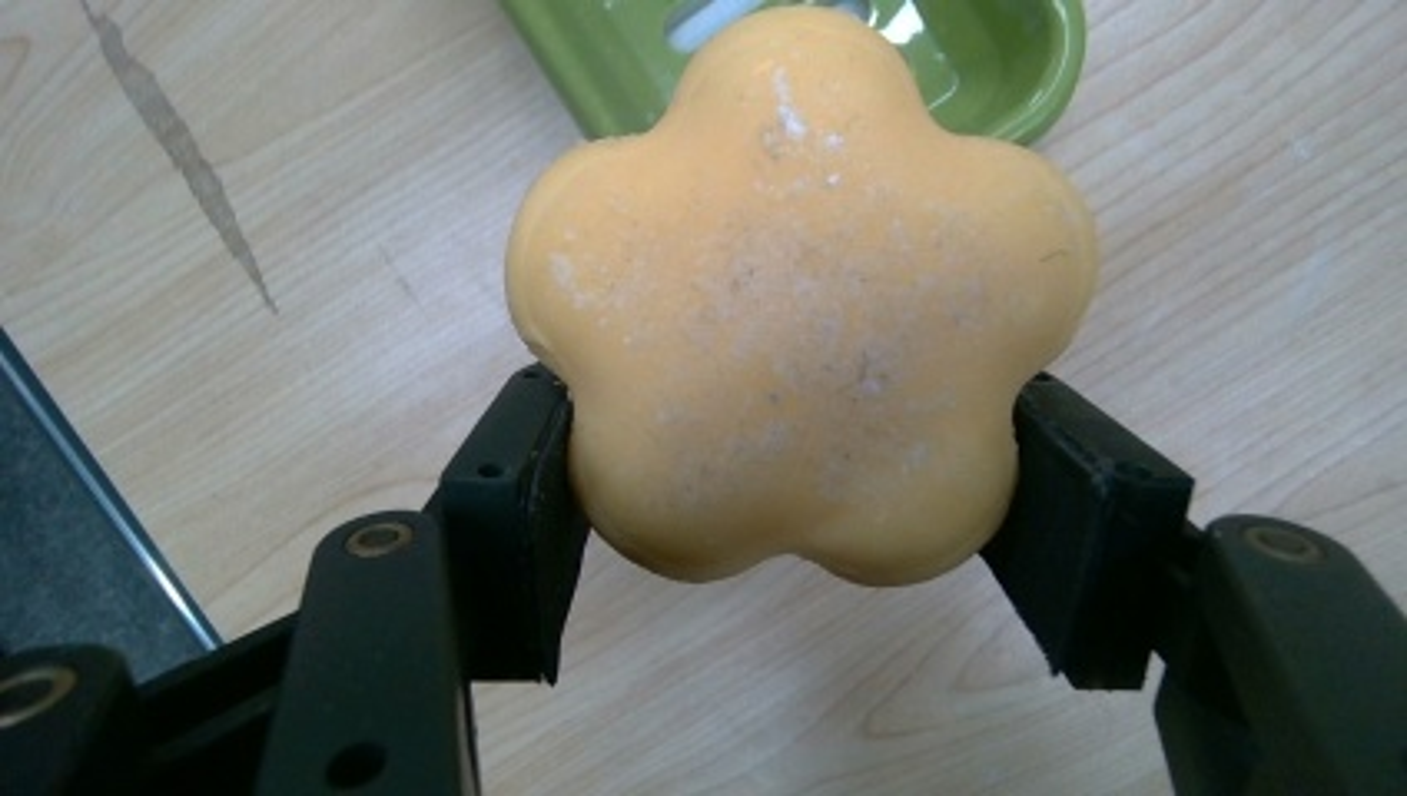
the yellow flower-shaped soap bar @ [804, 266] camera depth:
75 millimetres
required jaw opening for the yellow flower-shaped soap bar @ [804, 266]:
64 millimetres
